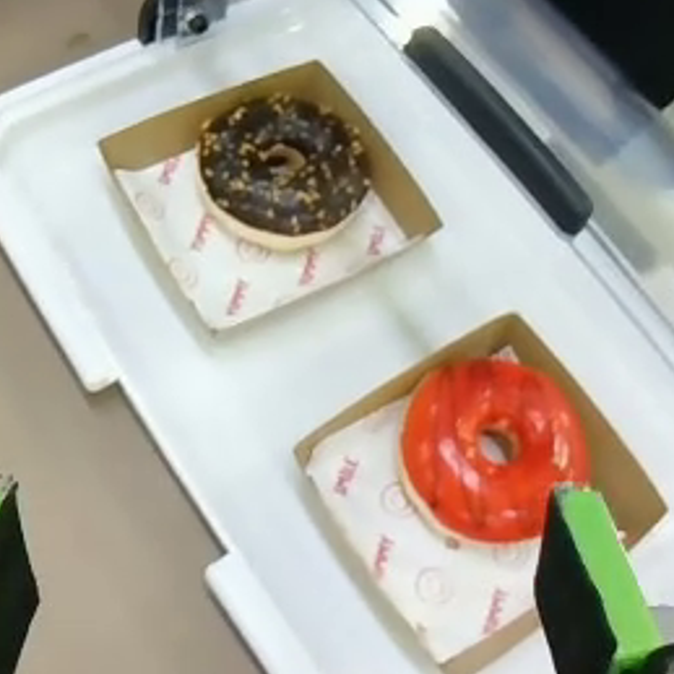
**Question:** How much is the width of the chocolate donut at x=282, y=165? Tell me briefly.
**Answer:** roughly 90 mm

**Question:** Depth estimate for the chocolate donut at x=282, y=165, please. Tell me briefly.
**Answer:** About 503 mm from the camera.

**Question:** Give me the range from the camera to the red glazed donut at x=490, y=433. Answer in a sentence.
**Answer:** That's 443 mm.

